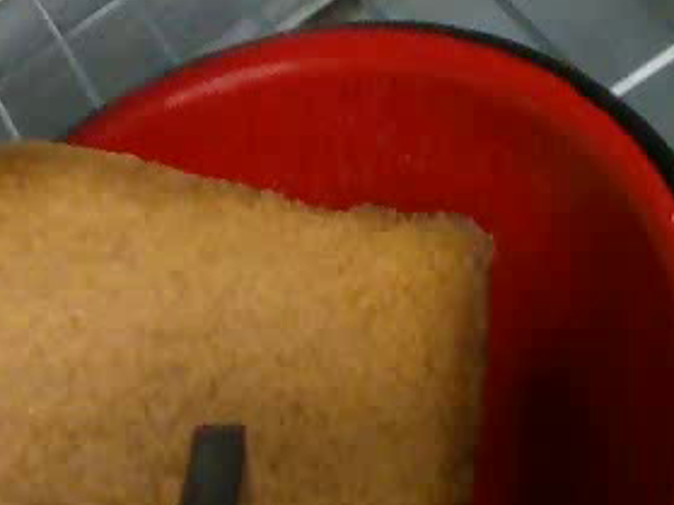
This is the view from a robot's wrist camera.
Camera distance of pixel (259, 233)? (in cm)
25.7 centimeters
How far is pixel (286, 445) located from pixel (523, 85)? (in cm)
7.1 centimeters
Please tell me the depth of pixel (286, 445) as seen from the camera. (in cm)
23.8 centimeters
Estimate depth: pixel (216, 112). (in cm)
27.1 centimeters
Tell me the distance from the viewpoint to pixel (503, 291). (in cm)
25.9 centimeters
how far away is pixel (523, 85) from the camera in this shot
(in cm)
24.0 centimeters
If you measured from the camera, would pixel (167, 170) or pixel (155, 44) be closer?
pixel (167, 170)
